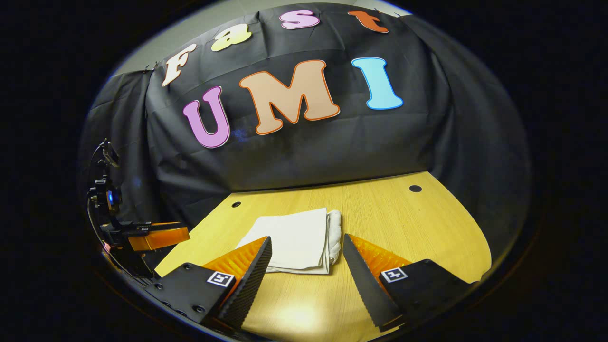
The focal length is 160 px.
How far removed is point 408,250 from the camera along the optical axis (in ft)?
0.905

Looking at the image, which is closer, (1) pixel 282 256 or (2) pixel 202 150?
(1) pixel 282 256

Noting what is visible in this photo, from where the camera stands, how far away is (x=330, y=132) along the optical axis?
60.8cm

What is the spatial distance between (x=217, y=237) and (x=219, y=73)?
35.51 inches

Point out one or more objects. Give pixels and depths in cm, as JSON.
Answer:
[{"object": "folded trousers", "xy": [297, 239], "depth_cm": 38.3}]

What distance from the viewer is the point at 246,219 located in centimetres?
60.9

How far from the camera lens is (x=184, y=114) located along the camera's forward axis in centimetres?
60.6

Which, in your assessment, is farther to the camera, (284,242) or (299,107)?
(299,107)

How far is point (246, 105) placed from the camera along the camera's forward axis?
579 mm

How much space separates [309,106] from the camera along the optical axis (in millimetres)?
567

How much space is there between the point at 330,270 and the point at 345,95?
68.5 centimetres

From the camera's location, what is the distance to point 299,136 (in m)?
0.630

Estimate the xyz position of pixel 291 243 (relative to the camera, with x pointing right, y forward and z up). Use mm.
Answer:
(-34, 372, -212)

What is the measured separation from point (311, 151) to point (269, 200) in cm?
34.2

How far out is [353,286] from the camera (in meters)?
0.236

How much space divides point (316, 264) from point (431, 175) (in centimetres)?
68.3

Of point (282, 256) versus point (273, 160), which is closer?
point (282, 256)

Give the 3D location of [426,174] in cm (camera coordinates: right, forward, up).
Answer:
(59.7, 56.6, 0.2)
